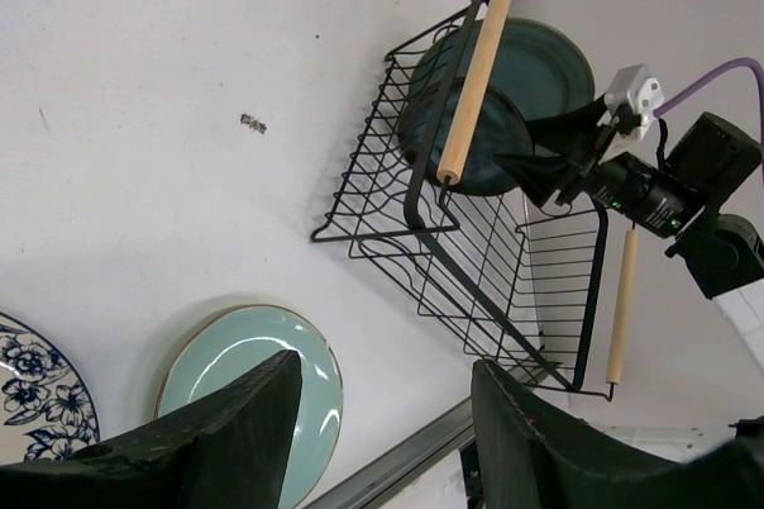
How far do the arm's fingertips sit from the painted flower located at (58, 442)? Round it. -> Around 30 centimeters
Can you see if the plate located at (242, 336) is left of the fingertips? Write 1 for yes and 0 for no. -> 1
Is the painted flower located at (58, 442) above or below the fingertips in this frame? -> Below
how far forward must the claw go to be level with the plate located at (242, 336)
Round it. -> Around 18 centimeters
